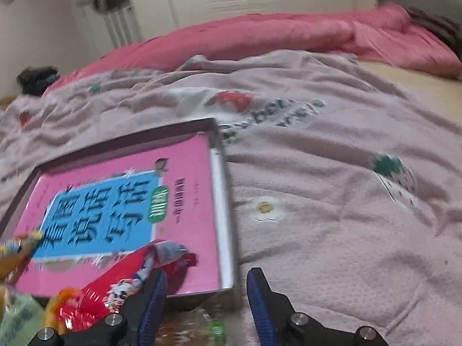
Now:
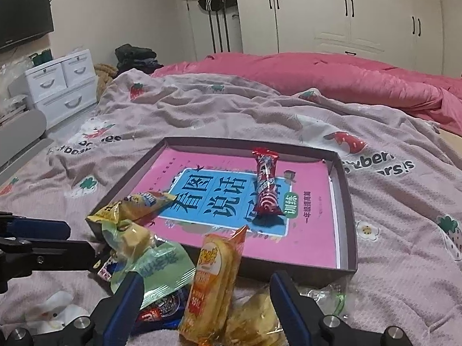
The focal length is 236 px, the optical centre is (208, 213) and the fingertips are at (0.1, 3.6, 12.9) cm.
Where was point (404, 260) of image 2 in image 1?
[328, 236]
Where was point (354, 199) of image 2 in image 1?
[244, 169]
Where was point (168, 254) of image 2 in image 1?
[21, 312]
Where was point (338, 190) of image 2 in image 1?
[220, 165]
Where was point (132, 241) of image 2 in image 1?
out of view
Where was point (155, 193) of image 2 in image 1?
[22, 236]
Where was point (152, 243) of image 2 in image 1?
[7, 302]
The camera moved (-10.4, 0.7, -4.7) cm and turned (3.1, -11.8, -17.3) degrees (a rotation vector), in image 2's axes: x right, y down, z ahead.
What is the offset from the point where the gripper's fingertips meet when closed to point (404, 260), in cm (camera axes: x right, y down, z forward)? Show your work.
Match in image 1: (328, 236)
Lens distortion: too large to triangulate
Estimated depth ≈ 19.5 cm
Right of the camera ≈ 22.3 cm
Down from the camera ≈ 5.3 cm
Offset = (right, down, depth) − fingertips = (22.3, 5.3, 19.5) − (0.1, 3.6, 12.9) = (22.2, 1.7, 6.6) cm
Between the fingers? no
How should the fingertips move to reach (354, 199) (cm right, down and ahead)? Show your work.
Match in image 1: (244, 169)
Lens distortion: too large to triangulate
Estimated depth ≈ 28.3 cm
Right of the camera ≈ 20.3 cm
Down from the camera ≈ -2.0 cm
Offset = (right, down, depth) − fingertips = (20.3, -2.0, 28.3) − (0.1, 3.6, 12.9) = (20.2, -5.6, 15.4) cm
Between the fingers? no
